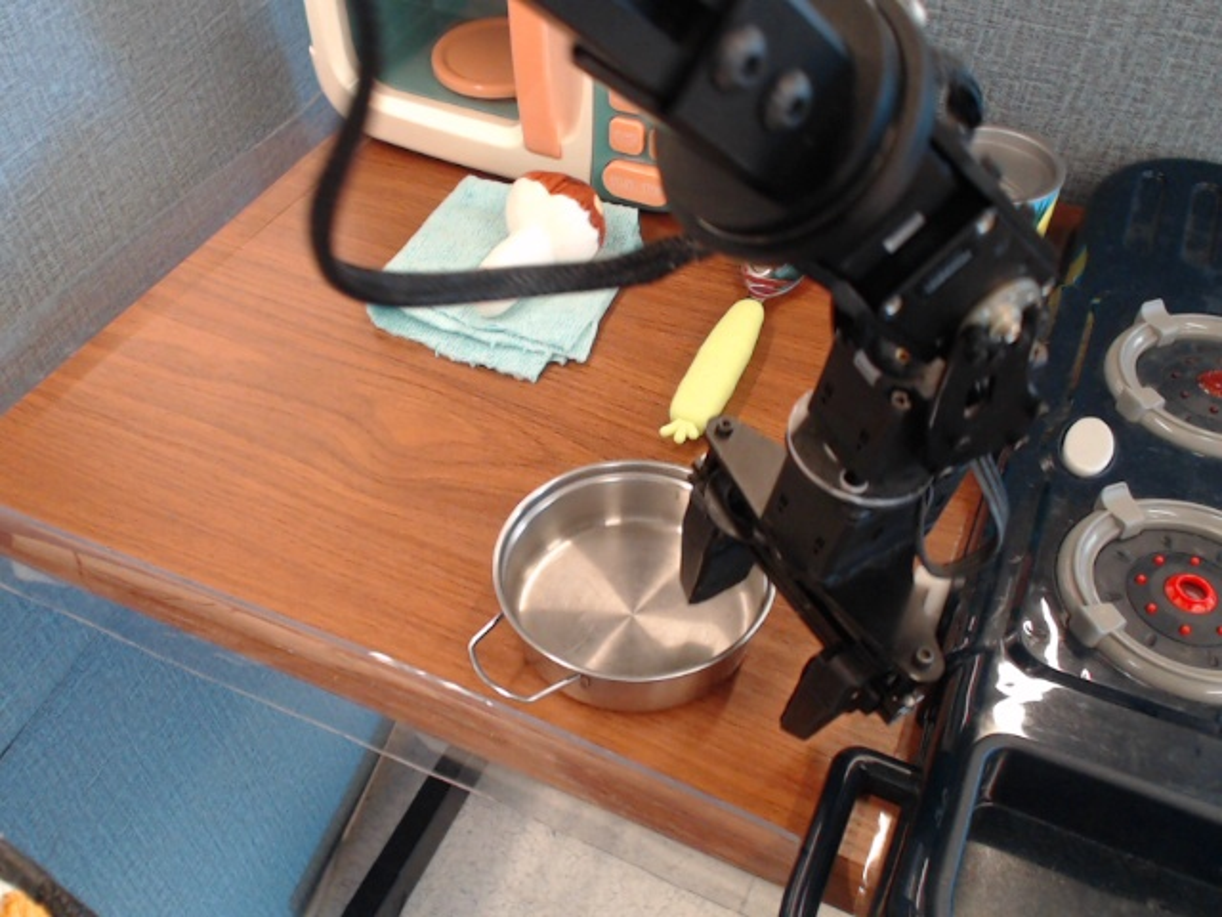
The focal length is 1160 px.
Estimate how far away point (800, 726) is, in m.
0.358
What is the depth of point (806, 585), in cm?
33.0
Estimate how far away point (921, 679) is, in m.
0.313
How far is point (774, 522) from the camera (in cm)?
33.3
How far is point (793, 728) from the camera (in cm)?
36.4
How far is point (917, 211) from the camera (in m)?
0.212
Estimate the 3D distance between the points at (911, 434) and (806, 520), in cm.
4.8
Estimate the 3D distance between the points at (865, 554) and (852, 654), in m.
0.029
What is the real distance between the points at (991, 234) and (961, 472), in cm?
11.5
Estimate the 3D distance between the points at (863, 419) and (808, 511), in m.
0.043
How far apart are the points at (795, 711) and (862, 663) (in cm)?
3.7
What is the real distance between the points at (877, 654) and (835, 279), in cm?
14.6
